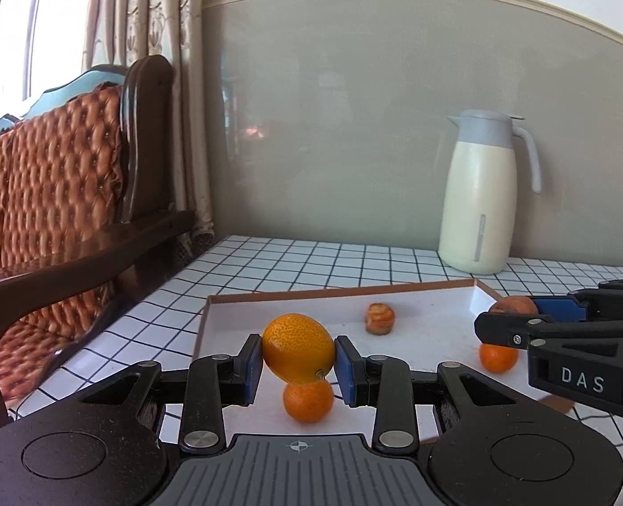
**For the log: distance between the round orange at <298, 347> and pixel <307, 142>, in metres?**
0.590 metres

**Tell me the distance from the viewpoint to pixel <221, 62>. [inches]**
25.1 inches

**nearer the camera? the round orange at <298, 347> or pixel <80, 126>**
the round orange at <298, 347>

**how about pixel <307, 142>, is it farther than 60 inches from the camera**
no

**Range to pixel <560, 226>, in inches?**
23.3 inches

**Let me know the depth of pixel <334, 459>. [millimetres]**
54 millimetres

